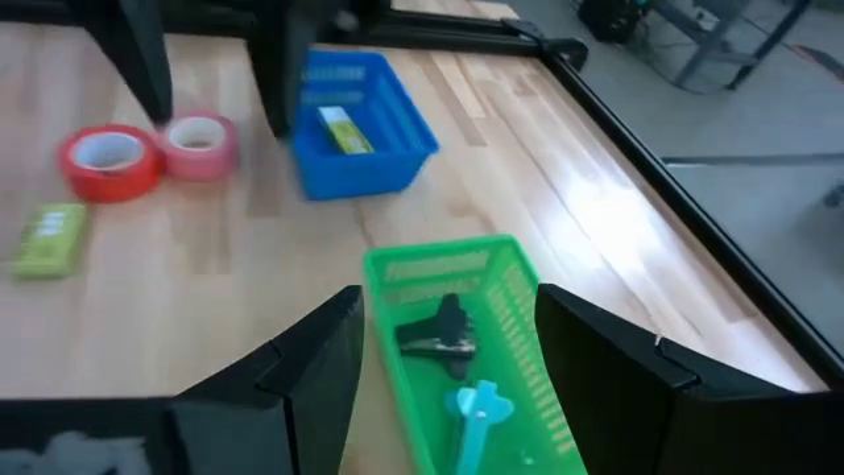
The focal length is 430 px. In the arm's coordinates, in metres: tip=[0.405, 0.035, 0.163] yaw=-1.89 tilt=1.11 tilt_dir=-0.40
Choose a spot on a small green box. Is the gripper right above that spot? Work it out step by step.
Small green box: pixel (343, 129)
Going straight down, the gripper lands: below the picture
Error right in the picture ≈ -0.059 m
Error up in the picture ≈ 0.287 m
Picture right, in the arm's axes = (cos(yaw), sin(yaw)) = (cos(-1.89), sin(-1.89)) = (-0.314, -0.949)
Picture up, in the arm's axes = (-sin(yaw), cos(yaw)) = (0.949, -0.314)
Move = error right × picture right + error up × picture up = -0.059 × (-0.314, -0.949) + 0.287 × (0.949, -0.314) = (0.291, -0.034) m
Target = tip + move = (0.405, 0.035) + (0.291, -0.034) = (0.696, 0.001) m
Length of the move = √(0.291² + (-0.034)²) = 0.293 m
Lined up (within 0.02 m)? 0.293 ≥ 0.02, so no
